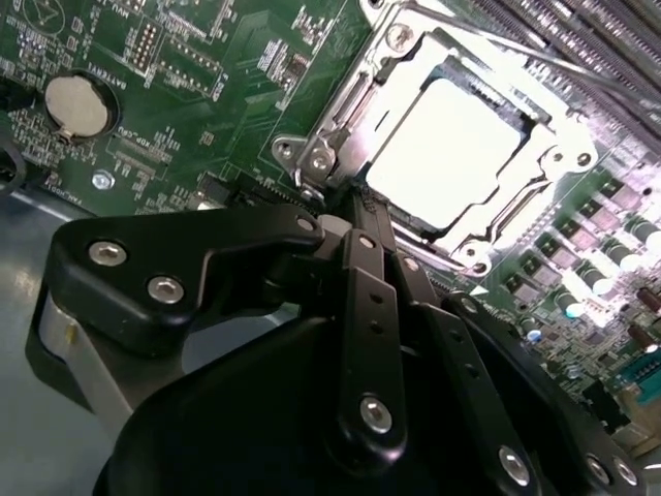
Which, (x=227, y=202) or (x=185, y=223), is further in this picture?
(x=227, y=202)

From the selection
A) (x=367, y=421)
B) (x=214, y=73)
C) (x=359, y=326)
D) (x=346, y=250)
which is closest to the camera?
(x=367, y=421)

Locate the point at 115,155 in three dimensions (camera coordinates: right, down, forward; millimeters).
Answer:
(-80, -33, 151)

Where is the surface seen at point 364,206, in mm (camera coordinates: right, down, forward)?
(12, -14, 146)

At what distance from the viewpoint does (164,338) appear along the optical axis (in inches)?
2.83

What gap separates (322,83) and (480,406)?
0.110 m

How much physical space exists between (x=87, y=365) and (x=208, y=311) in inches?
1.18

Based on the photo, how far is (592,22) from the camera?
5.00 inches

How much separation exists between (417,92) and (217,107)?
6.9cm

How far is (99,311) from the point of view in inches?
2.79

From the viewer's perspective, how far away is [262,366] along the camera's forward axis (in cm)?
7.4

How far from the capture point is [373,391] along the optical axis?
0.069m

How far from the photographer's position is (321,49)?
0.133 m

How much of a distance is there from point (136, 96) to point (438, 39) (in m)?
0.102

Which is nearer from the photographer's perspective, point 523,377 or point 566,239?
point 523,377

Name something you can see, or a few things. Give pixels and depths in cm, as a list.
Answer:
- cpu (447, 145): 14.0 cm

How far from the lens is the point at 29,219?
0.152 meters

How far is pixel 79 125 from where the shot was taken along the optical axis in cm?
13.9
